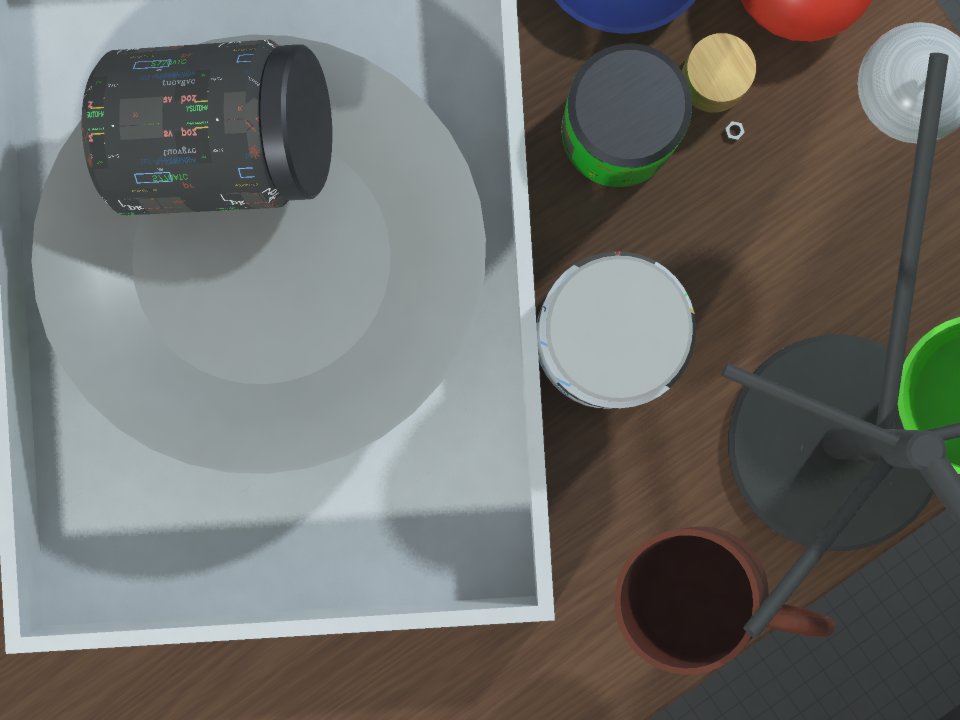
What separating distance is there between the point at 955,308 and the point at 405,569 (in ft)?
1.151

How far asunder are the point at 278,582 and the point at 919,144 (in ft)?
1.516

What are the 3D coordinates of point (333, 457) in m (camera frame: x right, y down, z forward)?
(-0.079, 0.053, 1.321)

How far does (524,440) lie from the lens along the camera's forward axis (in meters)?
1.411

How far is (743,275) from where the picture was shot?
1.416 meters

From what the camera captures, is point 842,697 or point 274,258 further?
point 842,697

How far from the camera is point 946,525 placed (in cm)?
235.9

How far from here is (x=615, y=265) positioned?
4.155 ft

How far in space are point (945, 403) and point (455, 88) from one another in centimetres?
33.2

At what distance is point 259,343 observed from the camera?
1.351 meters

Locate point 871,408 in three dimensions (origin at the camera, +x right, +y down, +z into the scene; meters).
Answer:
(0.223, 0.028, 1.400)

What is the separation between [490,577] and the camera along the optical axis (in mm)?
1410

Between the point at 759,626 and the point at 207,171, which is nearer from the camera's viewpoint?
the point at 759,626

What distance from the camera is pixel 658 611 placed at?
128.3cm

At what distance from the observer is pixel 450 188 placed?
1.357m

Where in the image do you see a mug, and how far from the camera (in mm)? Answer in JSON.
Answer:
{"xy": [698, 600], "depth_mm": 1280}

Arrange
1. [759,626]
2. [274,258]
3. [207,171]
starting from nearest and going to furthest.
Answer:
1. [759,626]
2. [207,171]
3. [274,258]

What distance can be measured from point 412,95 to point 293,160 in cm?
12.0

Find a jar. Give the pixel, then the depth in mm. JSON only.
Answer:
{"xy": [207, 127], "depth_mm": 1266}
